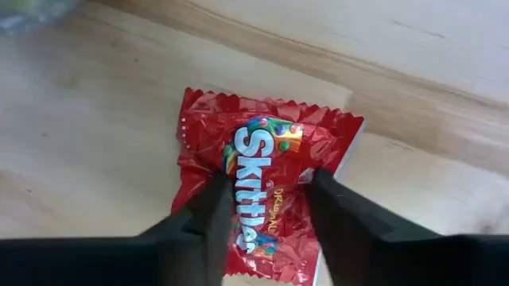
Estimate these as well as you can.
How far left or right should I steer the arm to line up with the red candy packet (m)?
0.006 left
